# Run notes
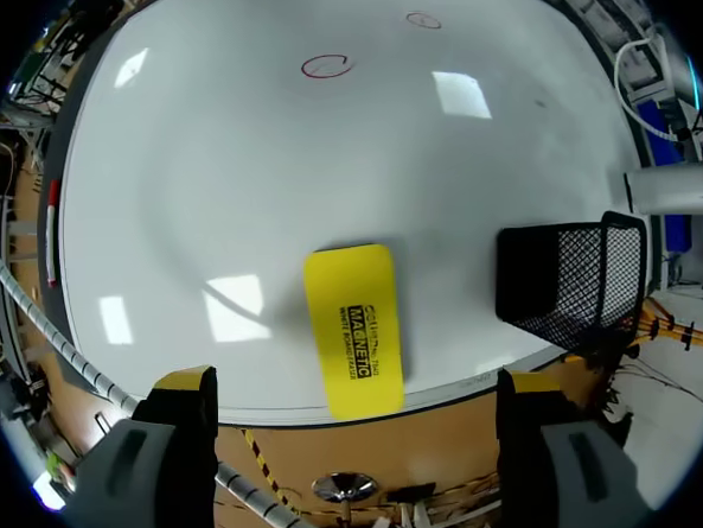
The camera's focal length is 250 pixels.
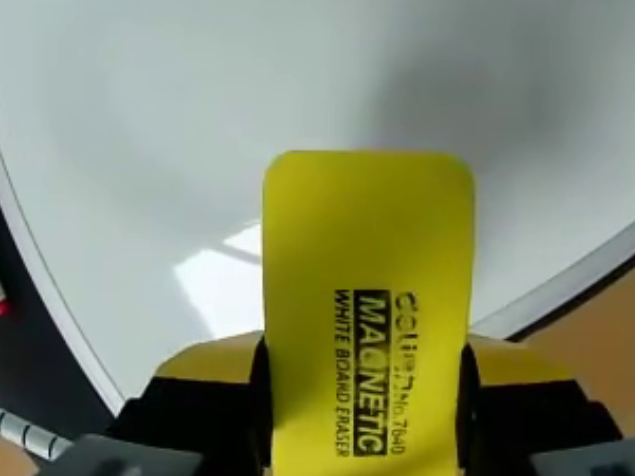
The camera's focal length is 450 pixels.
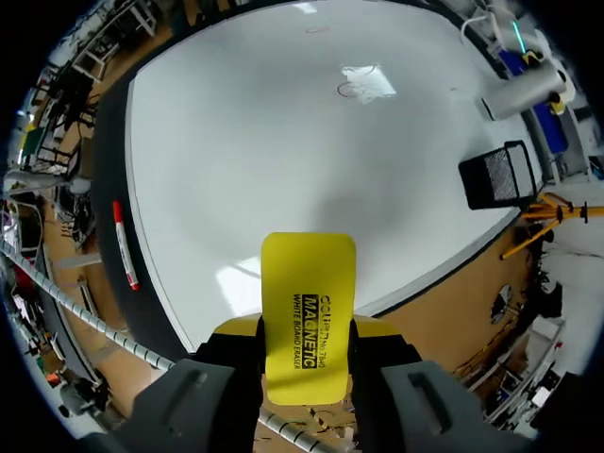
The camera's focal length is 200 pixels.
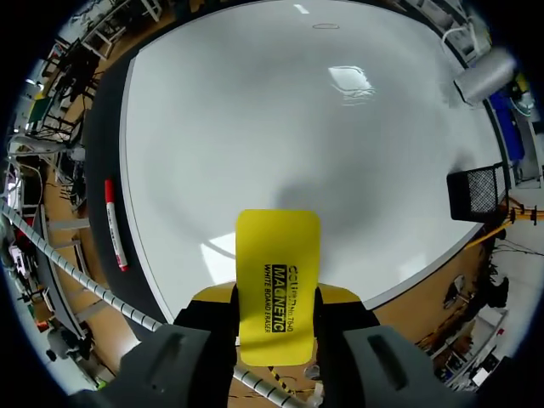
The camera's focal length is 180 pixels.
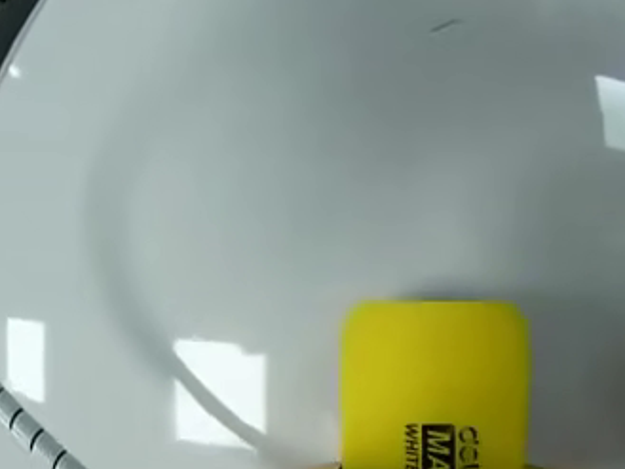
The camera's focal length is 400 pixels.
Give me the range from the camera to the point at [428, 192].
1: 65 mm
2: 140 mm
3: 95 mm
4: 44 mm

2

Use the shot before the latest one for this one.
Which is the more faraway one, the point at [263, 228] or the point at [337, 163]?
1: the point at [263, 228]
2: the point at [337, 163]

2

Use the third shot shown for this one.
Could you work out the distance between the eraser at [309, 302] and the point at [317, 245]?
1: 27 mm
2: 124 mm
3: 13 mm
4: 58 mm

1

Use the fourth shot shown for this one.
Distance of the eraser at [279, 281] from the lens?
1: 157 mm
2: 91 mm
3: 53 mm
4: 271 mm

2

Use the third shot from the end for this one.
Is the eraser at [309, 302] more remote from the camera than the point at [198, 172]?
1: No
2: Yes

1

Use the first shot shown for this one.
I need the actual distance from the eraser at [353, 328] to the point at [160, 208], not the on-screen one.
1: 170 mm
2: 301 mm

1

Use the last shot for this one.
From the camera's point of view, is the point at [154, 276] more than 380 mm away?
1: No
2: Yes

1

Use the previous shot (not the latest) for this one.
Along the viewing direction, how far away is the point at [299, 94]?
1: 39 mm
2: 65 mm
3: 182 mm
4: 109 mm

3

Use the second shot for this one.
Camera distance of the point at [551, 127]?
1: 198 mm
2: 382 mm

1

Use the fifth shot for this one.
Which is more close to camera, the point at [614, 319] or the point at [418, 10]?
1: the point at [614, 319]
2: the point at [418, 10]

1

